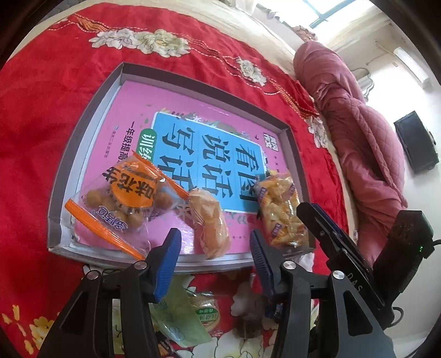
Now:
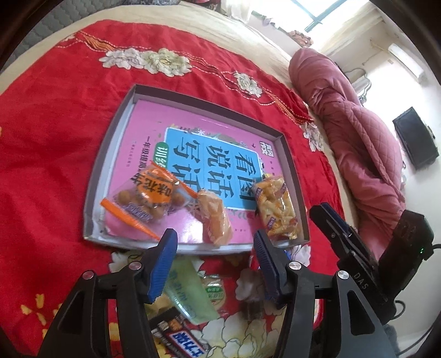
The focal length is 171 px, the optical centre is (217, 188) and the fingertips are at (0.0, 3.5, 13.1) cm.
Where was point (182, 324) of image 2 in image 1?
[168, 349]
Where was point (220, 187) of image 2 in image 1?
[216, 185]
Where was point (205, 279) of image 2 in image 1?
[195, 297]
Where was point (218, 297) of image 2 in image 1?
[211, 318]
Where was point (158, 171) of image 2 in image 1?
[139, 165]
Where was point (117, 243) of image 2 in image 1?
[91, 252]
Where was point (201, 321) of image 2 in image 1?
[190, 344]
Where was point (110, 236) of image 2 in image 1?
[82, 245]
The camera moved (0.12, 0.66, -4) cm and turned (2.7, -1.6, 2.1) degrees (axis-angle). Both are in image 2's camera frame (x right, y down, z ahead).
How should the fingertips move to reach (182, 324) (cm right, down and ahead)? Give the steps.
In image 1: (168, 349)
Lens distortion: too large to triangulate
Depth by eye ≈ 12.0 cm
Right of the camera ≈ -3.3 cm
Down from the camera ≈ 12.7 cm
Offset = (right, down, depth) - fingertips = (-3.3, 12.7, 12.0) - (0.0, 3.5, 13.1) = (-3.3, 9.2, -1.1) cm
Between the fingers? no
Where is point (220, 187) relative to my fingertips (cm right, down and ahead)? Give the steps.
In image 1: (216, 185)
Lens distortion: small
Corrected for the turn = (216, 185) rotated by (-2.7, 1.6, -2.1) degrees = (221, 193)
Parallax in y = 193 - 187 = 6 px, too small to triangulate
Depth by eye ≈ 23.2 cm
Right of the camera = (x - centre x) · depth / focal length = (220 - 217) · 23.2 / 171 = 0.4 cm
Down from the camera = (y - centre y) · depth / focal length = (187 - 188) · 23.2 / 171 = -0.1 cm
Offset = (right, down, depth) - fingertips = (0.4, -0.1, 23.2) - (0.0, 3.5, 13.1) = (0.4, -3.6, 10.1) cm
Between the fingers? no
